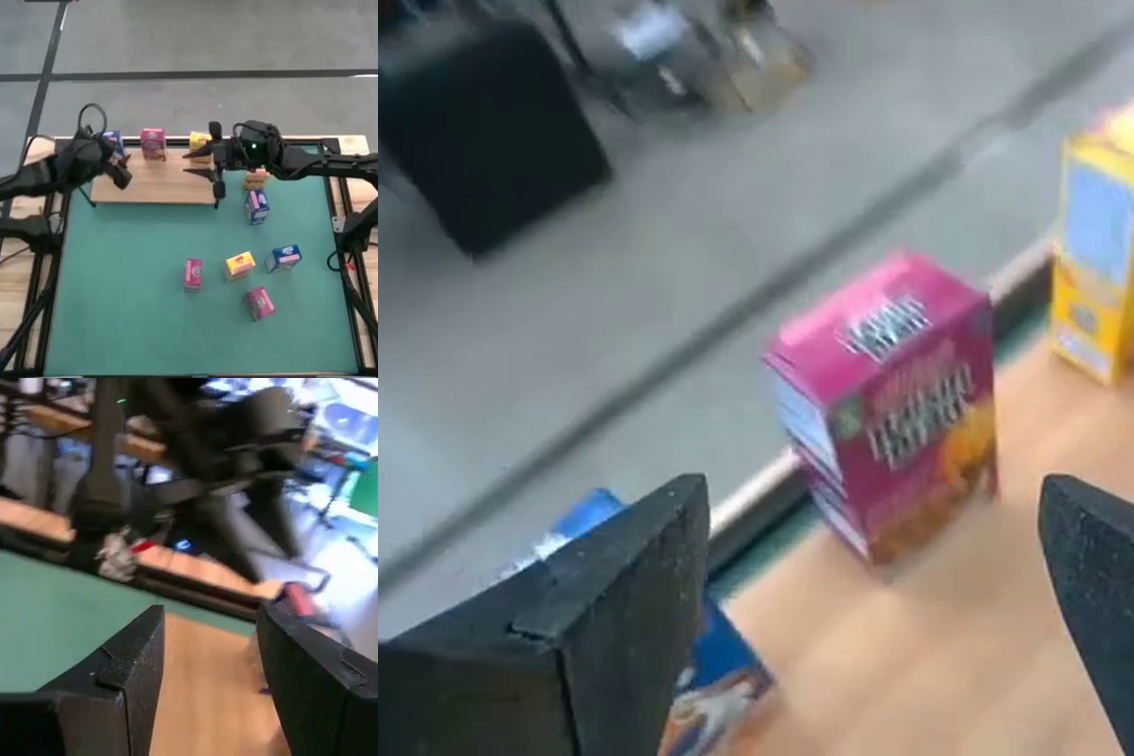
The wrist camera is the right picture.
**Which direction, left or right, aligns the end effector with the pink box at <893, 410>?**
right

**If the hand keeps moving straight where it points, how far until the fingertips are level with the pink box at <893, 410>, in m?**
0.115

